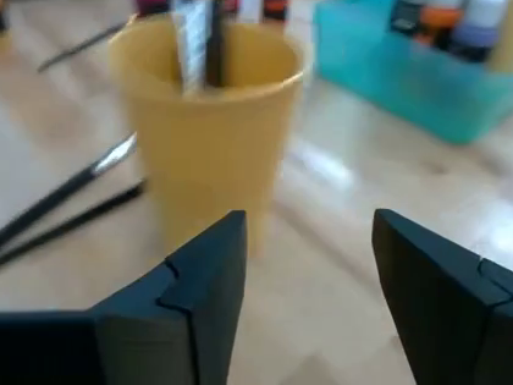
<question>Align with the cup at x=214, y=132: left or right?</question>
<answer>Left</answer>
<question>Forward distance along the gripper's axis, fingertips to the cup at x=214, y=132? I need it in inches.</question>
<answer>2 in</answer>
